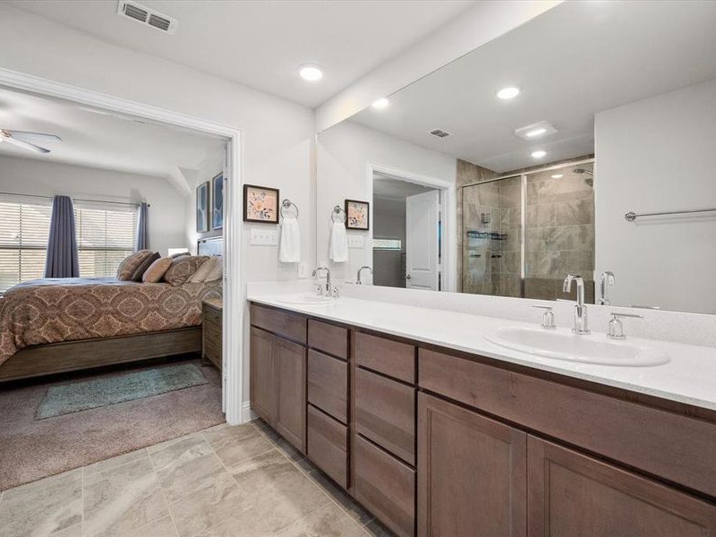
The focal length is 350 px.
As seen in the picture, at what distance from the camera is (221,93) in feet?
7.85

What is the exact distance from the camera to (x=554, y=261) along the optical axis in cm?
148

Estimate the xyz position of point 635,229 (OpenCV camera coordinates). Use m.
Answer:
(1.02, -0.14, 1.26)

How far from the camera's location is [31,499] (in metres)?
1.67

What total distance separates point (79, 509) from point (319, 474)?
43.2 inches

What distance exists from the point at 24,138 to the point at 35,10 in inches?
112

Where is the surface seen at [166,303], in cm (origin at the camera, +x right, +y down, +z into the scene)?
(-198, 37, 362)

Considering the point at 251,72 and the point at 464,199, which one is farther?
the point at 251,72

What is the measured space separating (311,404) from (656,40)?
206cm

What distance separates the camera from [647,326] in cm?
120

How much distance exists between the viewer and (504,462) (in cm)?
98

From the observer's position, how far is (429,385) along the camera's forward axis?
1193mm

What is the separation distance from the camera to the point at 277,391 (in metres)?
2.11

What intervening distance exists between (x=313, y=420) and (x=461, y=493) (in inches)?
34.8

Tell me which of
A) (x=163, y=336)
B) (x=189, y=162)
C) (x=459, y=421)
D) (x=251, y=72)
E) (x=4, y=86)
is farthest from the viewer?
(x=189, y=162)

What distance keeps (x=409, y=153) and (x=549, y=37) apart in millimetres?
890

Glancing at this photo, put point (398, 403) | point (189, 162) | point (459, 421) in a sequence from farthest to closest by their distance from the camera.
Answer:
point (189, 162) → point (398, 403) → point (459, 421)

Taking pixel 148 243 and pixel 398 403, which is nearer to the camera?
pixel 398 403

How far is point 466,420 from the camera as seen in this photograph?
42.4 inches

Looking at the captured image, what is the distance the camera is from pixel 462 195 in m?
1.87

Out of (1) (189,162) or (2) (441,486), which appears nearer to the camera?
(2) (441,486)

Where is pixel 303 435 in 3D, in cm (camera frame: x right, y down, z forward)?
(-29, 89, 185)

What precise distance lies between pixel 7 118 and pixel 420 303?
4810mm
